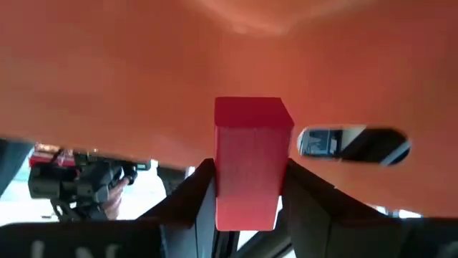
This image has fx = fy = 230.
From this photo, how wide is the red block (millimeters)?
26 mm

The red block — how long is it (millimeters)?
56 mm

